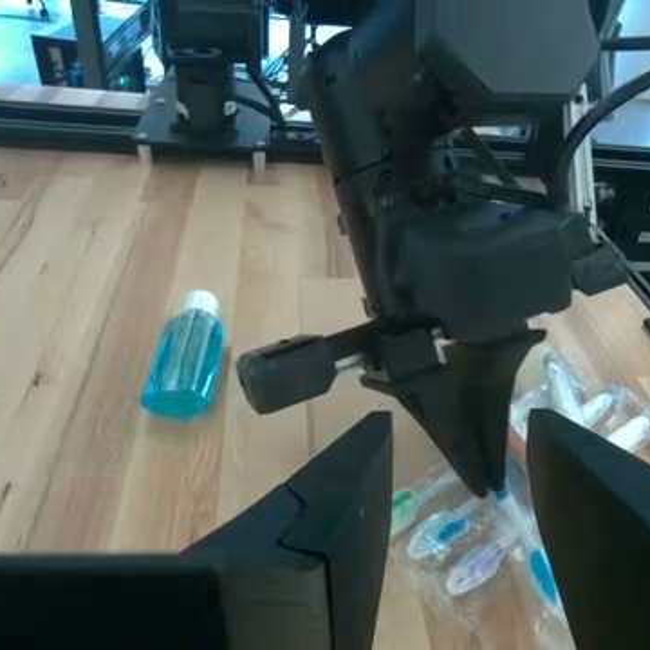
Prompt: Imagine someone sliding the toothbrush at 439,531 over to the small teal bottle at 186,360. Right or left, in the image? Return JSON.
Response: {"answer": "left"}

Prompt: In the displayed image, does the toothbrush at 439,531 lie down or up relative to the small teal bottle at 186,360? Return JSON.
Response: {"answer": "down"}

